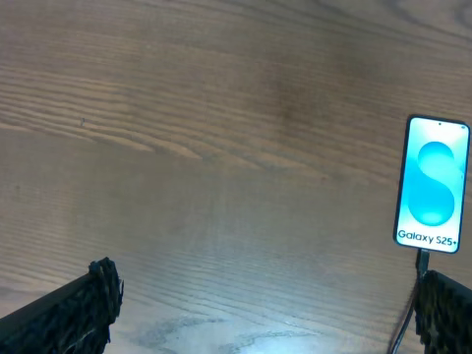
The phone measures 7.4cm across.
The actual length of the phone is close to 15.8cm.
